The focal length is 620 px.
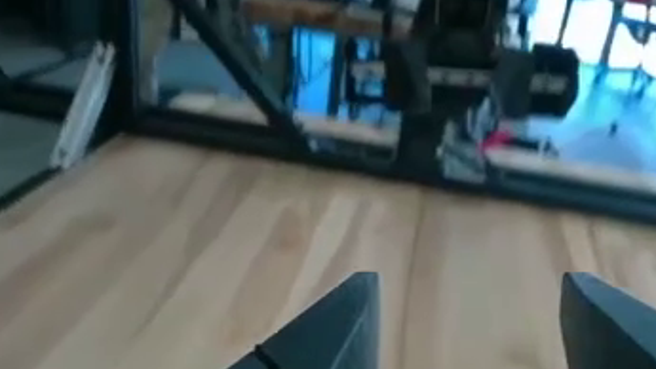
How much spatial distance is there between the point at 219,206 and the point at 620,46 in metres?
4.357

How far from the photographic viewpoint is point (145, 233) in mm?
591

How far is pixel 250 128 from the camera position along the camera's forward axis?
80.9 centimetres

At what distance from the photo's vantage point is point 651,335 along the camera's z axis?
7.4 cm

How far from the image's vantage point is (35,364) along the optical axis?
0.431 m

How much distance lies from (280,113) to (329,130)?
8.6cm

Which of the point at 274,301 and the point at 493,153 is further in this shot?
the point at 493,153

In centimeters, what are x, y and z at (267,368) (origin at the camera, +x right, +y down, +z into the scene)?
(-0.7, 2.1, 7.1)

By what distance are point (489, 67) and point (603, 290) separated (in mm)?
413

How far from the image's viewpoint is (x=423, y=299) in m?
0.530

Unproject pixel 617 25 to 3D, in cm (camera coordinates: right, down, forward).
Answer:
(206.6, -114.6, 420.2)

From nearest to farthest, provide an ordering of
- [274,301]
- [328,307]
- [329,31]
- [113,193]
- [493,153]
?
[328,307], [274,301], [113,193], [493,153], [329,31]

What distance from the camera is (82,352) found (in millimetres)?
443

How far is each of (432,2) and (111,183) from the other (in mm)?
385

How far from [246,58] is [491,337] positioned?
0.435 m

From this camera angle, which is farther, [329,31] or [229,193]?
[329,31]

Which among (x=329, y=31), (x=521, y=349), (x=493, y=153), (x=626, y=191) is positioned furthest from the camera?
(x=329, y=31)

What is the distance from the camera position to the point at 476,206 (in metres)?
0.712

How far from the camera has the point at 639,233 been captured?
0.691 m

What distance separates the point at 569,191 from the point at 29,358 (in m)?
0.590

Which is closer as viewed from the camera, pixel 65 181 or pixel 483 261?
pixel 483 261

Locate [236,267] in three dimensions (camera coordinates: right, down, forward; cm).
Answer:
(-7.7, 7.2, 55.4)

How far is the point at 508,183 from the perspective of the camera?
2.426 ft
